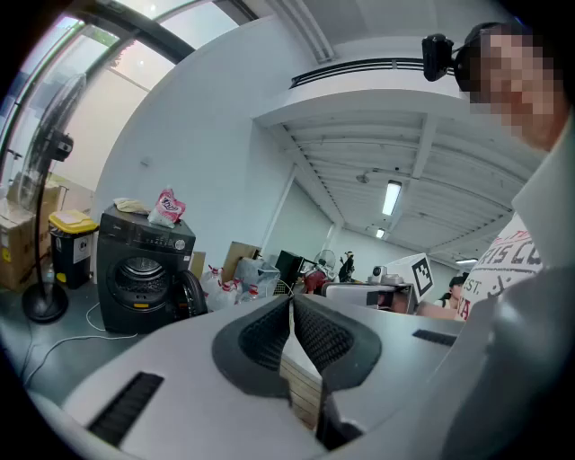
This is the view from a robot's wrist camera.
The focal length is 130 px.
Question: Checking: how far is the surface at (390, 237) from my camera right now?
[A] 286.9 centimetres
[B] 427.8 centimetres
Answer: B

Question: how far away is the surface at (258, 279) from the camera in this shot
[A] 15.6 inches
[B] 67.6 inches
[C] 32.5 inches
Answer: B

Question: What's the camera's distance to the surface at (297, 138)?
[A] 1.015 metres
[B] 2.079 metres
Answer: B

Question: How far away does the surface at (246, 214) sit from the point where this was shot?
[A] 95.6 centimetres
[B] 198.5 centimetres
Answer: B

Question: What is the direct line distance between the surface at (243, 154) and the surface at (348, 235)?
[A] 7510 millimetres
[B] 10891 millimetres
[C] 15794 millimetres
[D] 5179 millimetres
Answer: D

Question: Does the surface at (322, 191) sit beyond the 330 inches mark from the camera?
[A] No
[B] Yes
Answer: A

